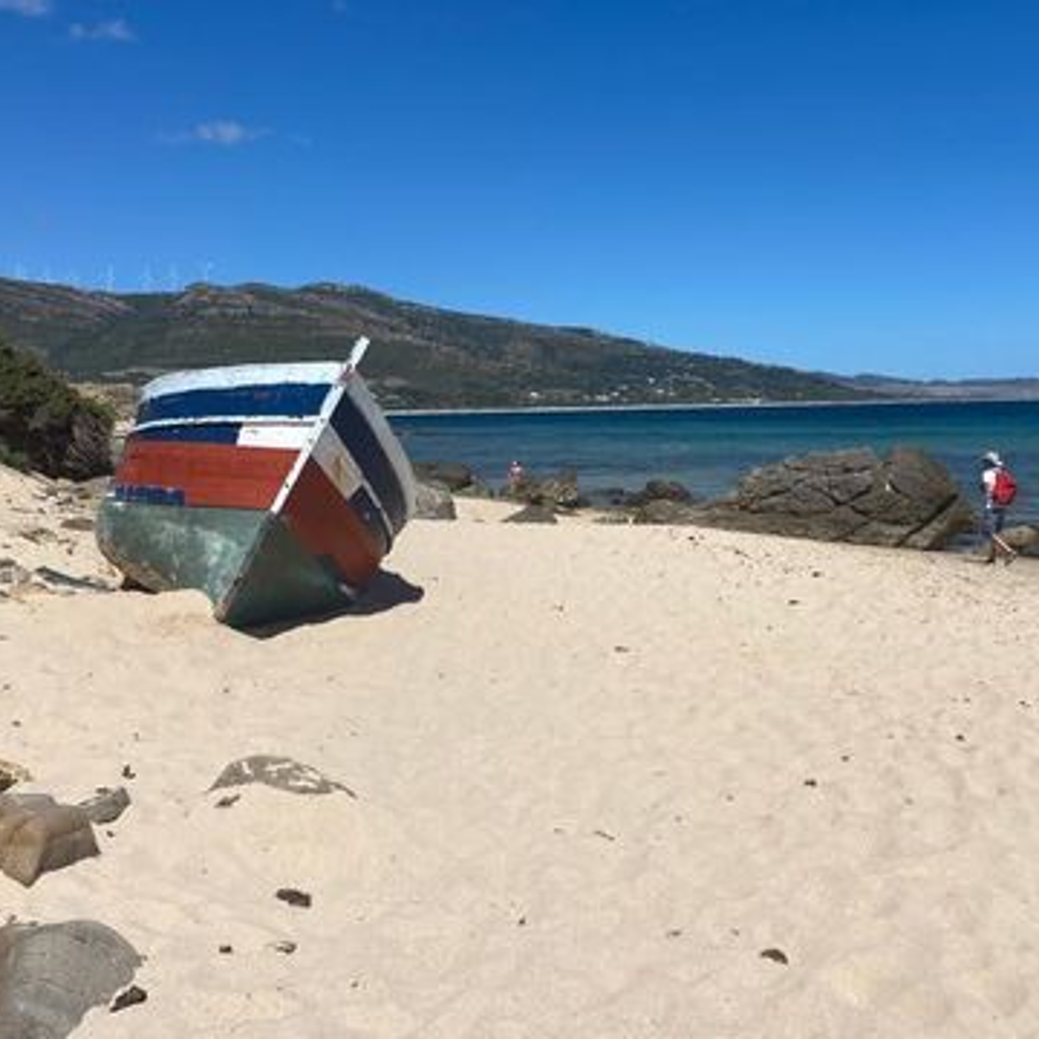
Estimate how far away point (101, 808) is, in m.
6.05
